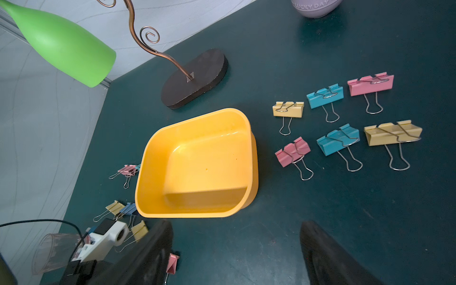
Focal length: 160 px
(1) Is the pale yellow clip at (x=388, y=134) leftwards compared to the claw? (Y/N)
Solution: N.
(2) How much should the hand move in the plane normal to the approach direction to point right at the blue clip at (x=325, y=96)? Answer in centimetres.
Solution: Aligning the claw with the blue clip at (x=325, y=96) in the gripper's own frame takes 16 centimetres right and 3 centimetres up.
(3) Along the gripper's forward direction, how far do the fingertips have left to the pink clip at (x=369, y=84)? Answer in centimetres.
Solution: Roughly 20 centimetres ahead of the tips.
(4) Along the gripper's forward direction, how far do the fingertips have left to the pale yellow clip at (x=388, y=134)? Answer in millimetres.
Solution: Close to 138 millimetres.
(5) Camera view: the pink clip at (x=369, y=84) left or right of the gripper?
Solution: My answer: right.
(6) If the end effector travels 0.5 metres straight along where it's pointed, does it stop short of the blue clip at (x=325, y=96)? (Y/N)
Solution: N.
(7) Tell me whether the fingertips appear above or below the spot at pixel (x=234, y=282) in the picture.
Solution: The fingertips appear above the spot at pixel (x=234, y=282) in the picture.
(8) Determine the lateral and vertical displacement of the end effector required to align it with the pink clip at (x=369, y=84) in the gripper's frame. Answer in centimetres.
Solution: Move the gripper 22 centimetres right and 5 centimetres up.
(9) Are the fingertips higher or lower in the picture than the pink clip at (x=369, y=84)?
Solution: In the picture, the fingertips appear lower than the pink clip at (x=369, y=84).
